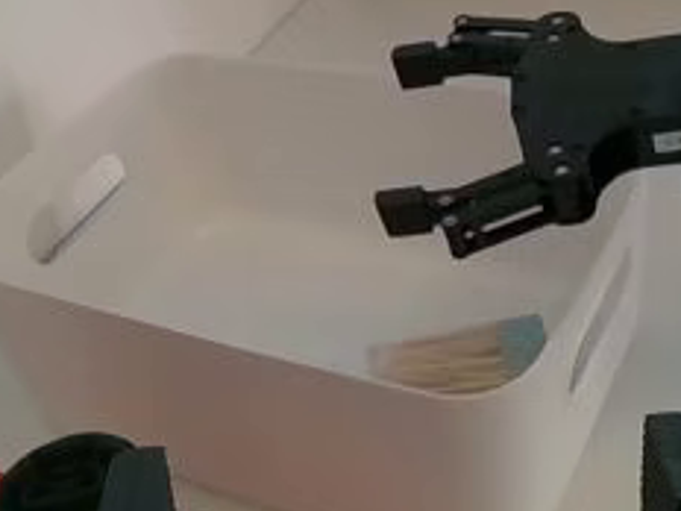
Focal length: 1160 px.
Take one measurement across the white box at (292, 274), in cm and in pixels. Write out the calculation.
Physical size ~ 21.5 cm
Opposite edges: (225, 488), (356, 74)
Apparent size = sqrt((356 - 225)**2 + (488 - 74)**2) = 434 px
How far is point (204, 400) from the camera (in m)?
0.484
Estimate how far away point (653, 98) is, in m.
0.406
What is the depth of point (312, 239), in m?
0.668
